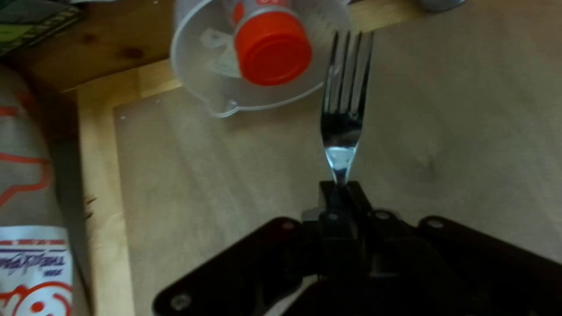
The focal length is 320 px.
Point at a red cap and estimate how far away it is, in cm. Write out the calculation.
Pixel: (273, 48)
Edge pixels: (238, 57), (307, 40)
Span in the image = √((307 − 238)² + (57 − 40)²) = 71 px
Actual span ≈ 4.9 cm
Depth = focal length × actual span ÷ span in the image = 320 × 4.9 ÷ 71 = 22.1 cm
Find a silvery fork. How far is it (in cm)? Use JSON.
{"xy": [342, 127], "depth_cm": 17.0}
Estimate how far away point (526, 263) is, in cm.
9.8
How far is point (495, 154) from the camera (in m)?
0.285
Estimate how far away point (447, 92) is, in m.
0.313
